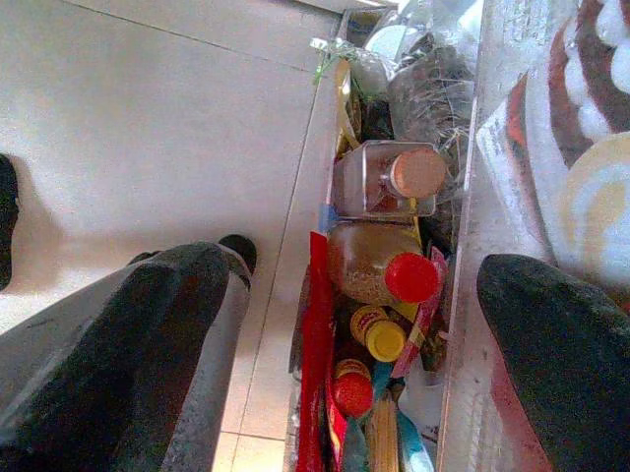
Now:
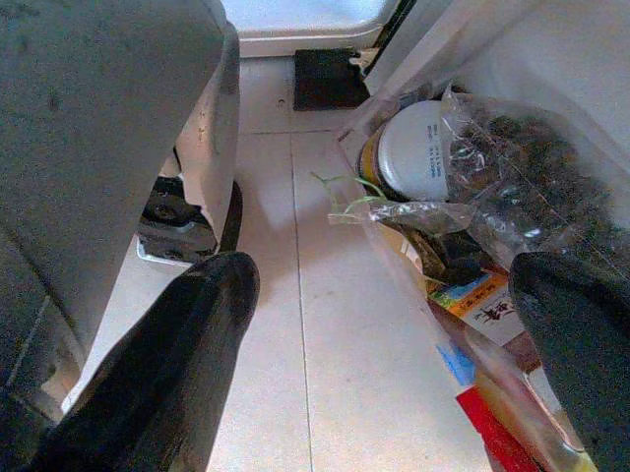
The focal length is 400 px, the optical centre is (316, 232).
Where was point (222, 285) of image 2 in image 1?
on the gripper
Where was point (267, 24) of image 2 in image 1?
out of view
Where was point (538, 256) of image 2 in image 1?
on the gripper
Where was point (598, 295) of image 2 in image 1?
on the gripper
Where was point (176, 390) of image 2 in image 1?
on the gripper
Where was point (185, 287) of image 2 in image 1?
on the gripper
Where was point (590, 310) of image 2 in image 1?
on the gripper
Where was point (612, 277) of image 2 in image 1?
on the gripper
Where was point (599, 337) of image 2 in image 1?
on the gripper
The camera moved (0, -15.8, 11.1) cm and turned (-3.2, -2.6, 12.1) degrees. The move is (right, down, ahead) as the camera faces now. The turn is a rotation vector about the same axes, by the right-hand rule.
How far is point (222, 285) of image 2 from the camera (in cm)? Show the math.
Same point in image 1: it moves with the camera, so can't triangulate
Depth ≈ 7.8 cm
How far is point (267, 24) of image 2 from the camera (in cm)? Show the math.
Same point in image 1: out of view, so can't triangulate
Depth ≈ 49.7 cm
